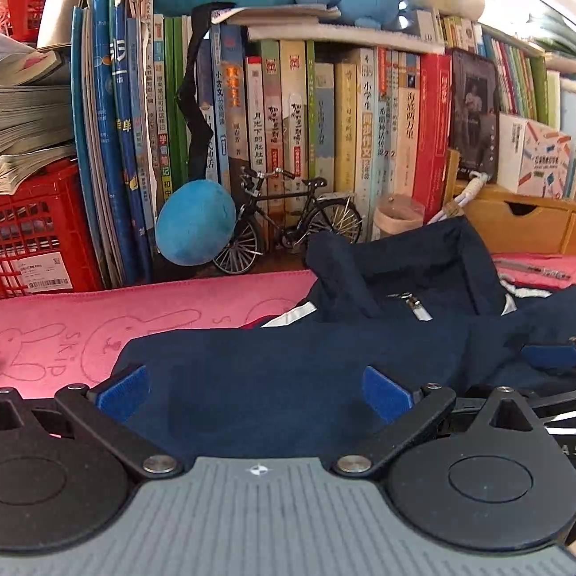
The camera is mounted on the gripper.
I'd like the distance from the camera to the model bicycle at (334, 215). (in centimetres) About 32.6 centimetres
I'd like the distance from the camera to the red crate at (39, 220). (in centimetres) About 25.7 centimetres
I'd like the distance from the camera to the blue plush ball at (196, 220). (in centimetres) About 25.9 centimetres
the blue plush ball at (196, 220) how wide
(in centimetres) About 7.5 centimetres
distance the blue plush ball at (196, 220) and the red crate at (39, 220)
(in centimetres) About 15.7 centimetres
